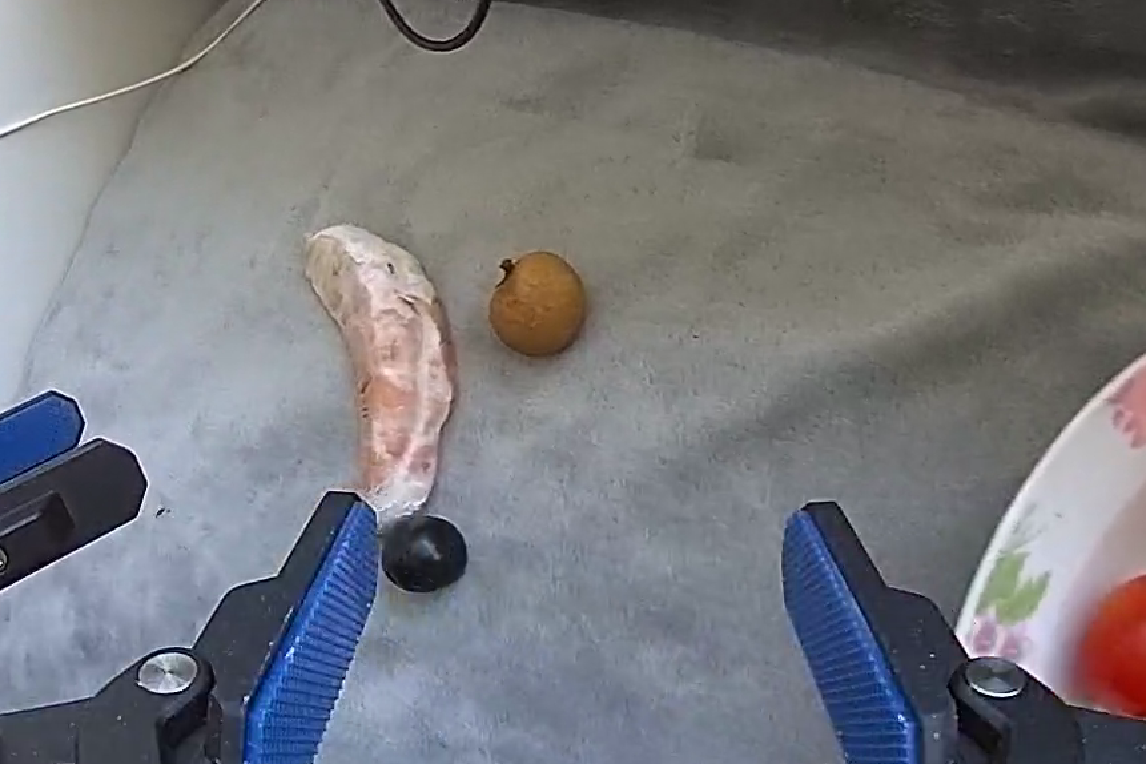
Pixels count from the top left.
Prompt: Verify: width of the round brown fruit located at column 535, row 313 > 6.4 centimeters? Return a boolean.
Response: false

Prompt: how far the flowered plate located at column 1118, row 499 from the round brown fruit located at column 535, row 313
Tell me briefly.
Response: Best guess: 15.9 centimeters.

Prompt: Of the flowered plate located at column 1118, row 499 and the round brown fruit located at column 535, row 313, which is a longer way from the camera? Answer in a sentence.
Response: I'd go with the round brown fruit.

